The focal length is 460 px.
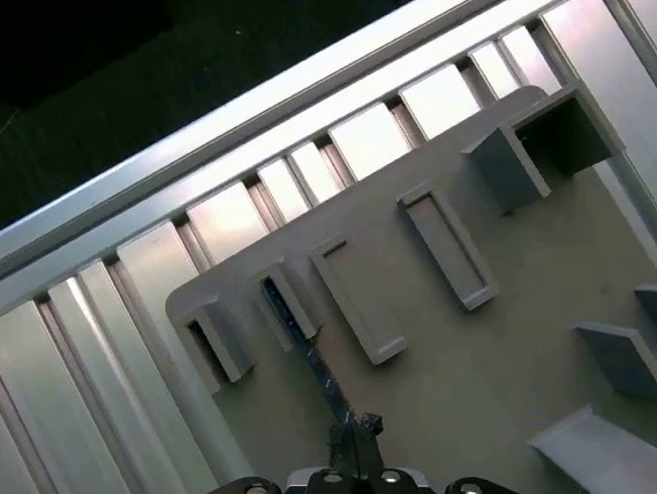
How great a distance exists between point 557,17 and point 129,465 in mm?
301

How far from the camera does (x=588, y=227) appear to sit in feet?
0.694

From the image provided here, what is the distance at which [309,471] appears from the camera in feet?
0.397

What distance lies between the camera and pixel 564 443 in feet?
0.632

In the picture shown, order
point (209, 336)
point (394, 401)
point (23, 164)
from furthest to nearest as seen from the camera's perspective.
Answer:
1. point (23, 164)
2. point (394, 401)
3. point (209, 336)

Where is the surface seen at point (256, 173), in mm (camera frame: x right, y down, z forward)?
(-36, -36, 225)

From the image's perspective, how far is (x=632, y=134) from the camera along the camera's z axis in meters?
0.221

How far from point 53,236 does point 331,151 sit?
14.3 cm

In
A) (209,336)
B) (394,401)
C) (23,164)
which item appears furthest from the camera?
(23,164)

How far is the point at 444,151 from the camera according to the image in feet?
0.705

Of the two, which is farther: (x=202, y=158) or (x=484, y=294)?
(x=202, y=158)

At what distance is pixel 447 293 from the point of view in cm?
21.0

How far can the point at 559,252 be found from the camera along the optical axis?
0.211m

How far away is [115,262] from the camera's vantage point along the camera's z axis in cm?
22.6

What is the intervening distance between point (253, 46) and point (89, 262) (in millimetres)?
964

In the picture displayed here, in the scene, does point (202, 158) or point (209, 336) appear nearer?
point (209, 336)

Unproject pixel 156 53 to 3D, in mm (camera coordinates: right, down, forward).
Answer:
(-404, -453, 1062)

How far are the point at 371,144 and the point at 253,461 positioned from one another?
0.159 m

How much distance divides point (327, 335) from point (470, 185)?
9.6 cm

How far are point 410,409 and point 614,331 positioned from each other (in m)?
0.090

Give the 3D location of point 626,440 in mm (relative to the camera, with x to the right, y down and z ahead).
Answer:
(112, 73, 171)

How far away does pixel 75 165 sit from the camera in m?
1.050

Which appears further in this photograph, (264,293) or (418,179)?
(418,179)
